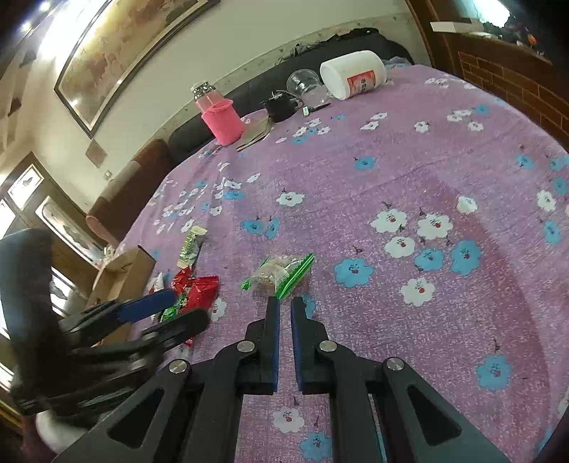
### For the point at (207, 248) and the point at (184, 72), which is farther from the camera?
the point at (184, 72)

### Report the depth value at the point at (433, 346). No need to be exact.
86 mm

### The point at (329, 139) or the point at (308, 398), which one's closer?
the point at (308, 398)

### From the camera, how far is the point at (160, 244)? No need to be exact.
333 mm

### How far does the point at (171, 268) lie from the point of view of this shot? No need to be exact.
266 mm

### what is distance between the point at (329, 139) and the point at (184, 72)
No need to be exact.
1691 mm

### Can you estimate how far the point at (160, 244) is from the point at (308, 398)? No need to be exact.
332 mm

